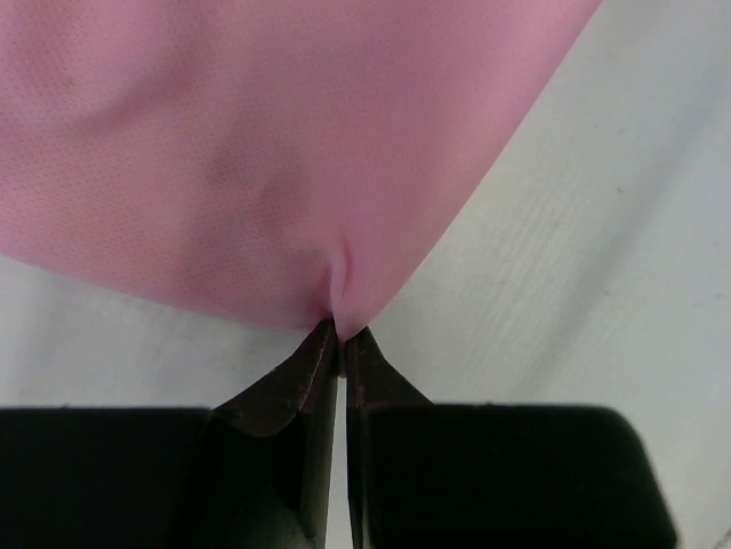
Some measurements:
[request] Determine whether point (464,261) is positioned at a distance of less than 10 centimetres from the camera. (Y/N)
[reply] N
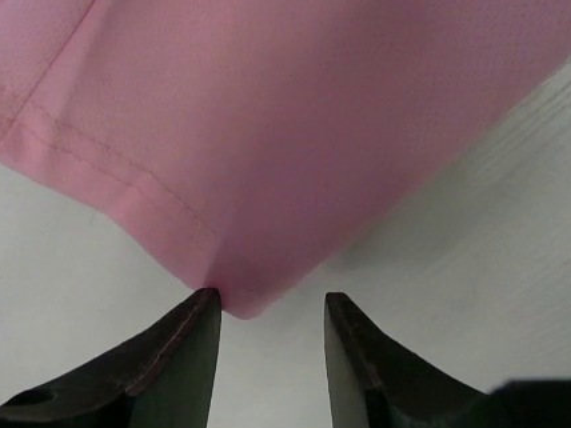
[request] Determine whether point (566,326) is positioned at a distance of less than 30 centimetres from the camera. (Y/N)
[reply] Y
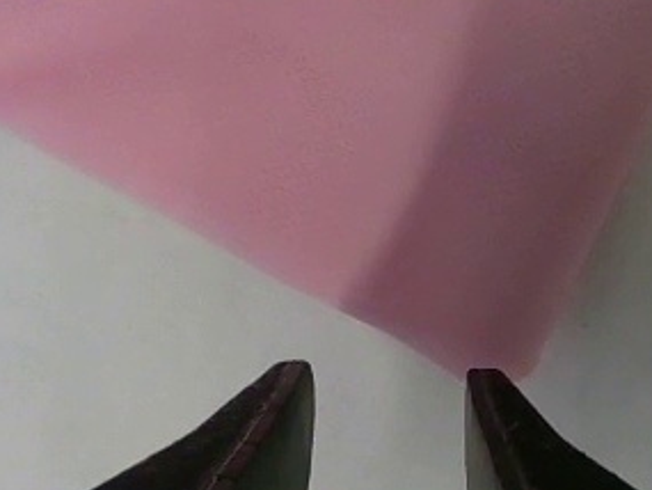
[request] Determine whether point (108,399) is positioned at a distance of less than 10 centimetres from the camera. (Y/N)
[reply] N
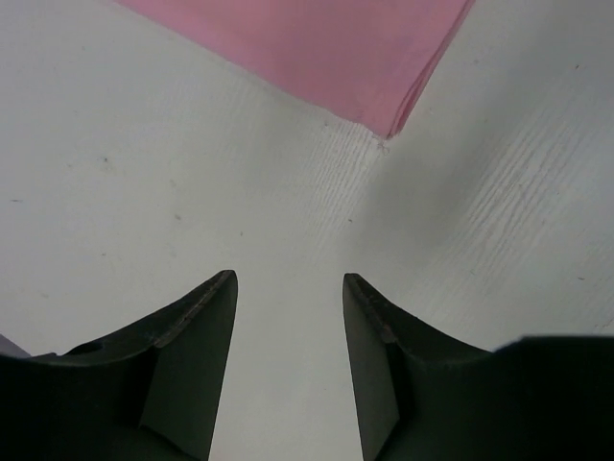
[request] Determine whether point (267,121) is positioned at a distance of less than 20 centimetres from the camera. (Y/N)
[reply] N
